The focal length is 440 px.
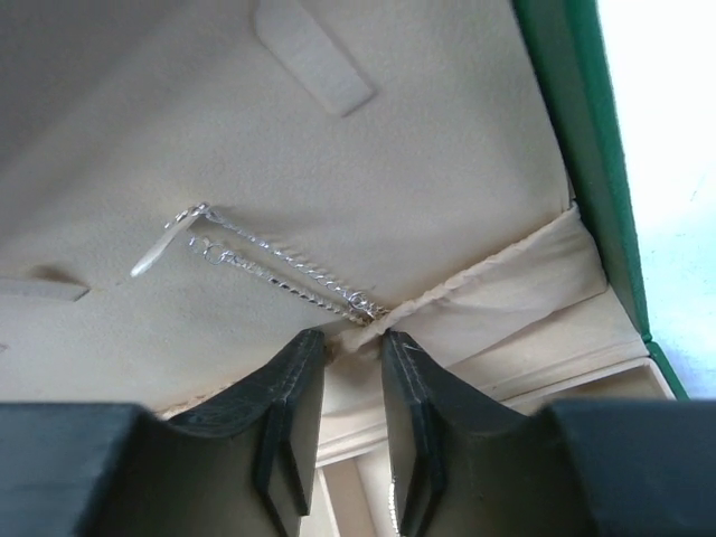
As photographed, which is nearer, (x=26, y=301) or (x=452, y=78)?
(x=452, y=78)

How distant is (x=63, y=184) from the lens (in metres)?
0.079

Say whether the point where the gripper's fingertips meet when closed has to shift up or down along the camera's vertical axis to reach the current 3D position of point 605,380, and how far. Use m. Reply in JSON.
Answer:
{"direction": "down", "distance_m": 0.023}

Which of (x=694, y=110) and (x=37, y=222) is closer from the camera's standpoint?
(x=37, y=222)

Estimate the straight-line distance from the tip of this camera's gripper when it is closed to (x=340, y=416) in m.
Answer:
0.048

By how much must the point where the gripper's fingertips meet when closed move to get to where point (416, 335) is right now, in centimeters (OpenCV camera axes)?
(2.3, 0.4, -0.3)

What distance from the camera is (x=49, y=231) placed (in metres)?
0.088

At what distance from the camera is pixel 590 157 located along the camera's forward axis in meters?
0.078

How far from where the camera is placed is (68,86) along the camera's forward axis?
0.065m

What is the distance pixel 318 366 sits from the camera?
5.07 inches

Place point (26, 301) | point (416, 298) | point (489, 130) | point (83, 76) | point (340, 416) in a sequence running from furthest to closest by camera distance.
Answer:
point (340, 416) > point (416, 298) > point (26, 301) > point (489, 130) > point (83, 76)

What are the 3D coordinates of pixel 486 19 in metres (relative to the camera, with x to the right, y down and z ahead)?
(0.020, -0.038, 0.066)

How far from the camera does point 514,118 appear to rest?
0.083m

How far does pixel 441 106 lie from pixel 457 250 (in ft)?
0.150

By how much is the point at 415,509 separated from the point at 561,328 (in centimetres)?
9.7

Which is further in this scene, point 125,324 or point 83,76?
point 125,324

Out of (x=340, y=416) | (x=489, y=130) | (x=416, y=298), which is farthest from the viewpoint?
(x=340, y=416)

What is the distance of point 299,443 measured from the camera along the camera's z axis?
86mm

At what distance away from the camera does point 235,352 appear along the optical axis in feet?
0.480

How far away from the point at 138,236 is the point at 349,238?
4.7 centimetres

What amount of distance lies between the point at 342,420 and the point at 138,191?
125 mm

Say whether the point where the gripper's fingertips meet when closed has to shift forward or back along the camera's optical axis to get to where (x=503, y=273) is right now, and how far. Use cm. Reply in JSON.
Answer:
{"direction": "back", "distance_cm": 2.5}

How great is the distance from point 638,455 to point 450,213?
0.078 m

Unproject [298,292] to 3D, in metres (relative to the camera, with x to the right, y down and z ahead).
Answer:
(-0.016, 0.007, 0.121)

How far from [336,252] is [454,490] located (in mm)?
67

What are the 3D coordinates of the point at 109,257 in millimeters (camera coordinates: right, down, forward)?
(-55, -2, 97)

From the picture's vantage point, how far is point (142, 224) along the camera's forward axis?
0.296 ft
